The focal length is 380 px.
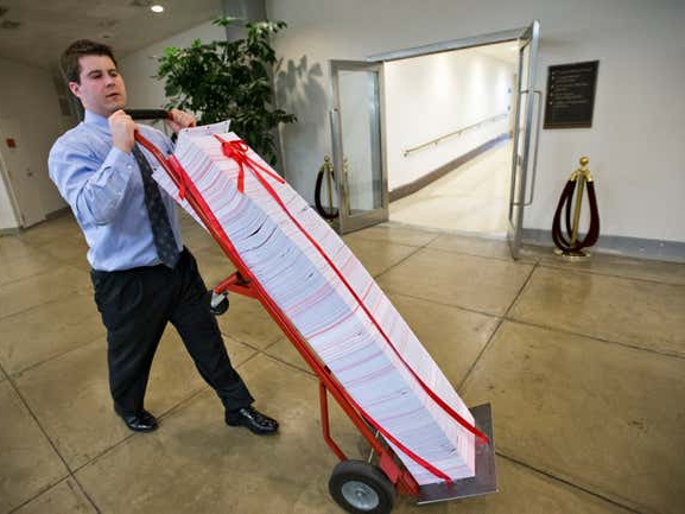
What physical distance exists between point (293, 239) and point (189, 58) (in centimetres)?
448

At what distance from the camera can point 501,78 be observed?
12461 millimetres

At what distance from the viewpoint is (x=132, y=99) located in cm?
815

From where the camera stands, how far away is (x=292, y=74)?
17.8 ft

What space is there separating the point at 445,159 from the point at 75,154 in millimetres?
8077

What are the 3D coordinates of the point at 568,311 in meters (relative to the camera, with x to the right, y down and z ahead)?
(1.58, 0.38, 2.76)

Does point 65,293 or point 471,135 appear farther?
point 471,135

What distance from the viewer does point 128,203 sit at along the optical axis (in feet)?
4.52

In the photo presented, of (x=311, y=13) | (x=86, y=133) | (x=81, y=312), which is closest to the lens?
(x=86, y=133)

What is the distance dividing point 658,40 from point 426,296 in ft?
9.17

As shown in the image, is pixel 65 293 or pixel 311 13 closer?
pixel 65 293

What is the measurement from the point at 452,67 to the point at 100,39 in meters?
6.69

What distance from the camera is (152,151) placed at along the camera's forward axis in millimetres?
1110

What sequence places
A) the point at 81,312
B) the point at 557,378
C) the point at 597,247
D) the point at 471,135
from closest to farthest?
the point at 557,378 → the point at 81,312 → the point at 597,247 → the point at 471,135

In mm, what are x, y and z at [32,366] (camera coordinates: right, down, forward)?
(-2043, 720, 2447)

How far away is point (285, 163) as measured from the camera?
6.03 metres

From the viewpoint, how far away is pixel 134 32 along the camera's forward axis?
6218 mm

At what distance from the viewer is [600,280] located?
3224 mm

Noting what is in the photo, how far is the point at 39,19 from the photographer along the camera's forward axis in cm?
501

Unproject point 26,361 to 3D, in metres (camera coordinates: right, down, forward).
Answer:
(-2.13, 0.71, 2.51)

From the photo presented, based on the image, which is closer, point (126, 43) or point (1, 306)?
point (1, 306)

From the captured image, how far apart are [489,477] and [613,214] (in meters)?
3.36

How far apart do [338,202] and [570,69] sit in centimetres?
263
